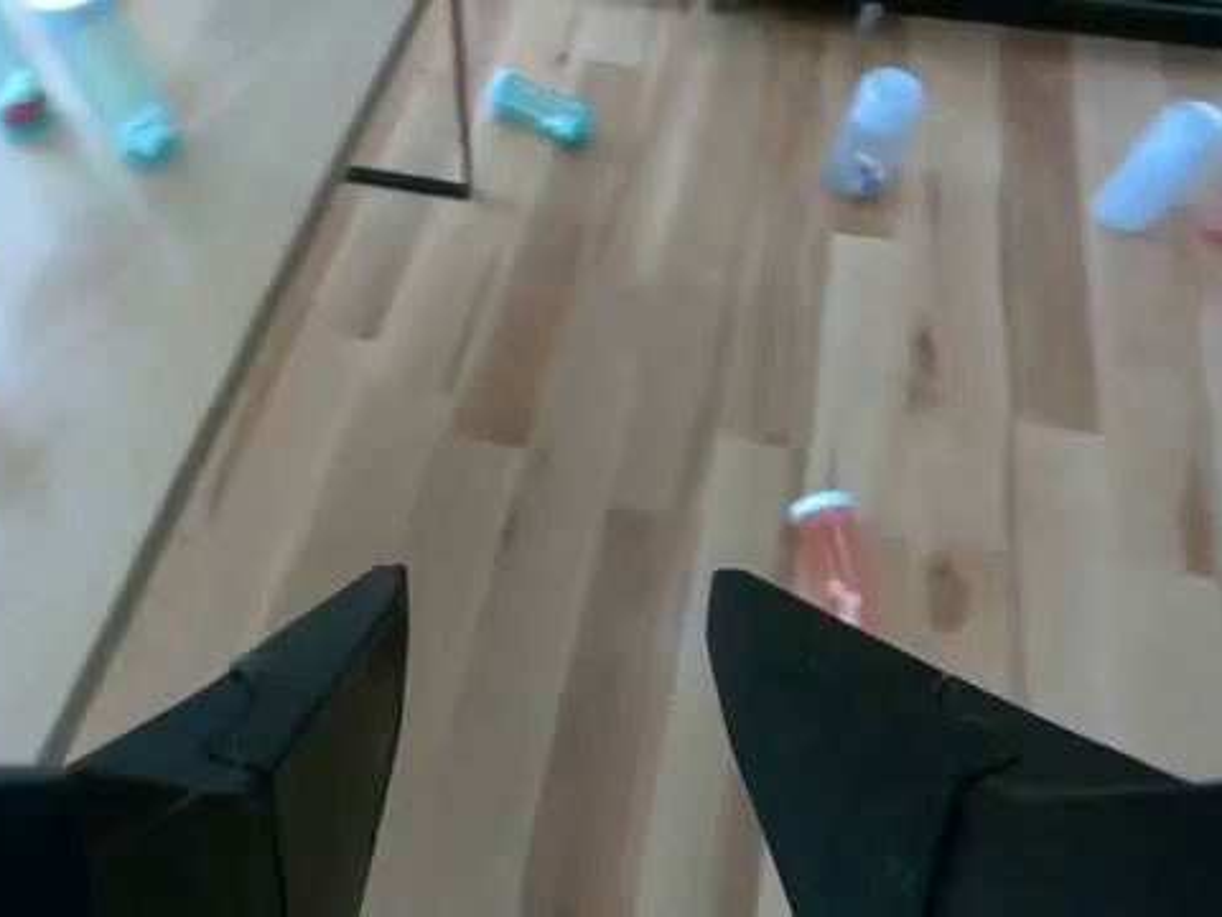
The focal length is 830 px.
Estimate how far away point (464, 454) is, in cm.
39.8
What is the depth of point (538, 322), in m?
0.433
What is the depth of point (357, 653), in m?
0.078
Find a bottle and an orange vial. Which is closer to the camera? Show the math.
Bottle: pixel (90, 49), depth ≈ 25.6 cm
Orange vial: pixel (831, 564), depth ≈ 35.6 cm
Comparison: 25.6 < 35.6
Answer: bottle
